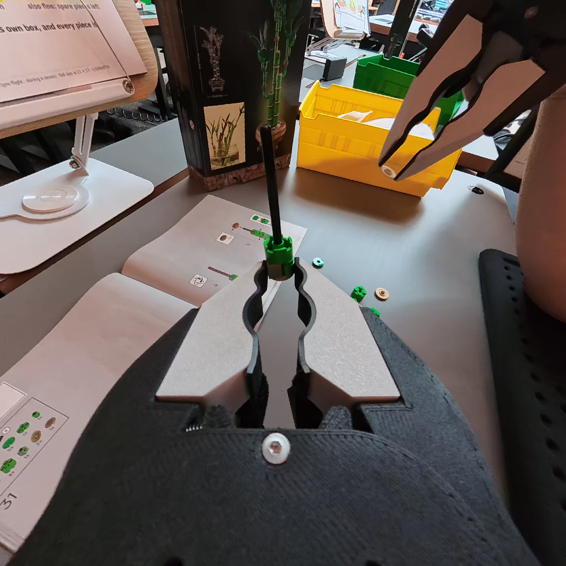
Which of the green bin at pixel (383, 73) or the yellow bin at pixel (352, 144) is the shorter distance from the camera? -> The yellow bin.
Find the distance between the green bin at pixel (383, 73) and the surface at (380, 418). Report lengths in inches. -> 33.8 inches.
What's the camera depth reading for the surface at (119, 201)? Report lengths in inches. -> 13.8 inches.
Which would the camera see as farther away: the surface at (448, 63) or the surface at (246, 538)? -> The surface at (448, 63).
